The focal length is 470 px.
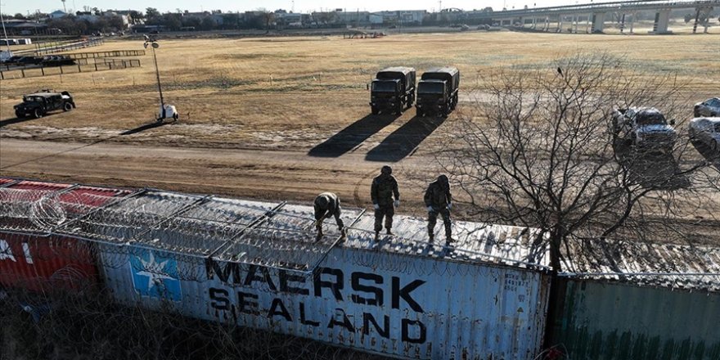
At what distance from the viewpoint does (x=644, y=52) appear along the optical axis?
201 feet

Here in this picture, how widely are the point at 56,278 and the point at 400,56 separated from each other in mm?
59726

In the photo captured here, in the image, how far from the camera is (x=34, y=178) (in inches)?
799

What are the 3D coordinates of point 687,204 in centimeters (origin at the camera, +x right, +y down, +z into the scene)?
(1053, 80, 1513)

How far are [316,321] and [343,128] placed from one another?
18121 mm

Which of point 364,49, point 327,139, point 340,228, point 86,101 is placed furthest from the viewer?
point 364,49

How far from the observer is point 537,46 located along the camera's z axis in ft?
261

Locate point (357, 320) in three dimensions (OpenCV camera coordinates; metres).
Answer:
(-0.04, 2.69, 9.03)

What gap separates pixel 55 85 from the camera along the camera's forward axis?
4559cm

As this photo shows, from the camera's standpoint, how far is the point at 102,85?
44.9 meters

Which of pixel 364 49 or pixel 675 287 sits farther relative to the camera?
pixel 364 49

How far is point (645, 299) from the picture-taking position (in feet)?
25.1

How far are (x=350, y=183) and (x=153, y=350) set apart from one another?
33.1 feet

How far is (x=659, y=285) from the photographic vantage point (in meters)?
7.48

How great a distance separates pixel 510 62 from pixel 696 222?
42444 millimetres

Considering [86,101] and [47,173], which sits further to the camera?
[86,101]

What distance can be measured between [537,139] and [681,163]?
26.1 feet

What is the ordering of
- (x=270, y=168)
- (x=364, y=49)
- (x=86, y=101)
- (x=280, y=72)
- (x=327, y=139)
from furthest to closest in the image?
1. (x=364, y=49)
2. (x=280, y=72)
3. (x=86, y=101)
4. (x=327, y=139)
5. (x=270, y=168)

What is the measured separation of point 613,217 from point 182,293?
32.2 feet

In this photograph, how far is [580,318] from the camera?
317 inches

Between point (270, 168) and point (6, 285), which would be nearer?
point (6, 285)

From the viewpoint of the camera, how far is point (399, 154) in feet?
70.7

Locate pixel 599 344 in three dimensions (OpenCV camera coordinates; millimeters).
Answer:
(4140, 2838, 8148)
